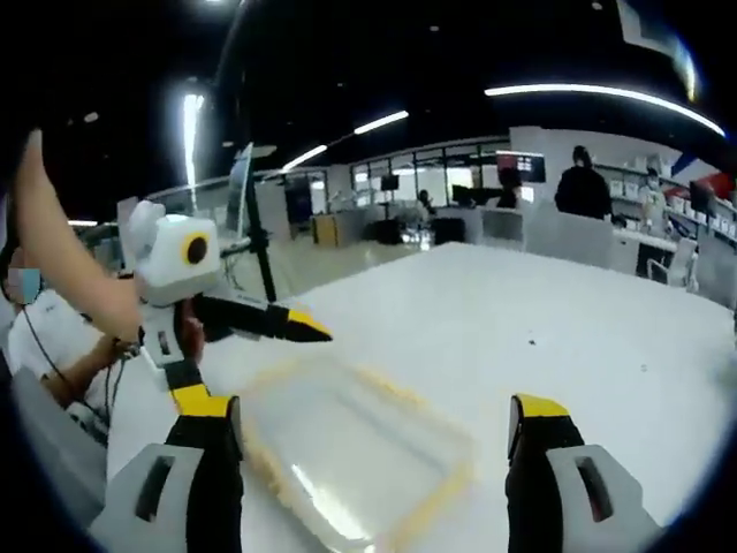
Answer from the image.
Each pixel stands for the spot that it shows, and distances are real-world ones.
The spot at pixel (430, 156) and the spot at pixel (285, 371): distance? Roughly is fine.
521 cm
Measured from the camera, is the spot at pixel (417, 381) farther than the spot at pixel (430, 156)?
no
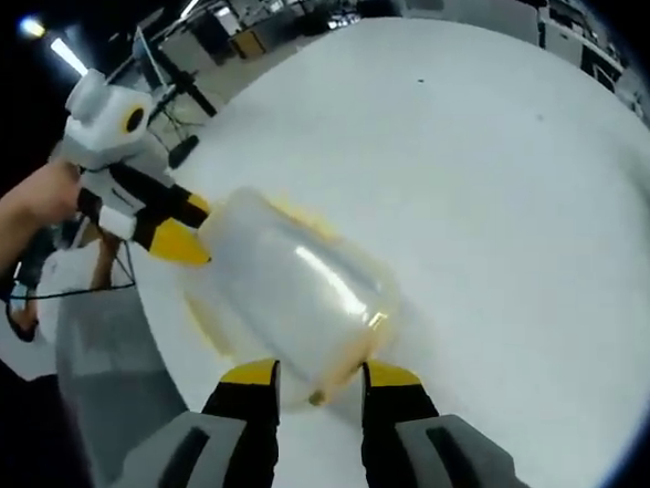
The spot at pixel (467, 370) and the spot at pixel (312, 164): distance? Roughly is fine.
28 cm
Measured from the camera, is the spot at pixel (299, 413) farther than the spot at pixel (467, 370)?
yes
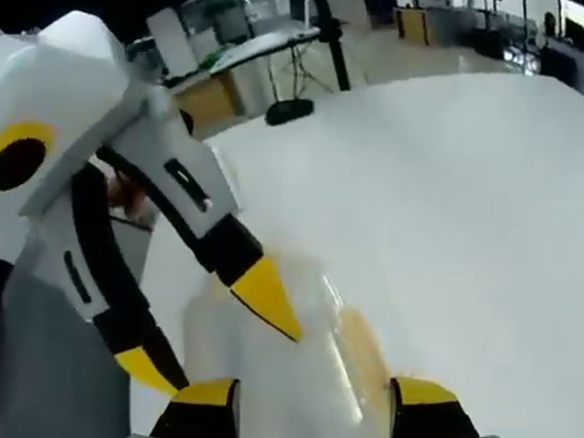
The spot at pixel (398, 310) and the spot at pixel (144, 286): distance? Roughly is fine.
32 cm
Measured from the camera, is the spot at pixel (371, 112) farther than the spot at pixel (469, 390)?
yes
